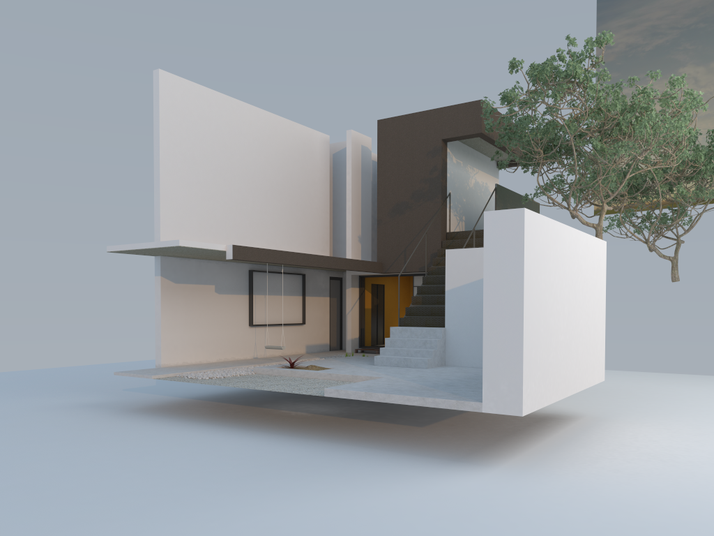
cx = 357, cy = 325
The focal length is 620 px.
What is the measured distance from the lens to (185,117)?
1248 centimetres

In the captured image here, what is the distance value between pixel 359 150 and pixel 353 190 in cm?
112

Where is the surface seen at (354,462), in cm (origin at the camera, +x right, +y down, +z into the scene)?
(-3, 165, 746)

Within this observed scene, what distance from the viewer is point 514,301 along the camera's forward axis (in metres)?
7.02

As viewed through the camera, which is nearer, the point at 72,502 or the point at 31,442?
the point at 72,502

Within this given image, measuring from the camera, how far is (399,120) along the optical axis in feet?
48.6

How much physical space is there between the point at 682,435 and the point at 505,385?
12.5 feet

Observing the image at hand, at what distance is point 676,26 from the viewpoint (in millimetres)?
21990

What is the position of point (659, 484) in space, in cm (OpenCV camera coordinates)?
(323, 168, 657)

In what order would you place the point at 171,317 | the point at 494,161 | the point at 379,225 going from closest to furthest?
the point at 171,317
the point at 379,225
the point at 494,161

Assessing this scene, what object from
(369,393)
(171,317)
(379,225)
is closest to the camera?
(369,393)

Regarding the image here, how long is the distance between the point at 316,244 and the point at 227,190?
3.30 m

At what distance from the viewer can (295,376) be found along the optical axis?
35.9ft

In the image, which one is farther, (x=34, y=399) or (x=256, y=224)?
(x=256, y=224)

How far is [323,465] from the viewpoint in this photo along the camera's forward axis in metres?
7.30

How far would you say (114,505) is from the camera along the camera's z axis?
19.1 feet

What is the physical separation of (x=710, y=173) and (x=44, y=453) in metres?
15.8

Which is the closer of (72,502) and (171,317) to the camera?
(72,502)

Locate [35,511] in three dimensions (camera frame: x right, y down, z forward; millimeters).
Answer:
(-2946, 1698, 5636)

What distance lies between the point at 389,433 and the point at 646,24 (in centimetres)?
2118

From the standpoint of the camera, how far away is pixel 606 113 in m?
11.0

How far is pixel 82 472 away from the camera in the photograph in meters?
7.00

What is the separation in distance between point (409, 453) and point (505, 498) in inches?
79.0
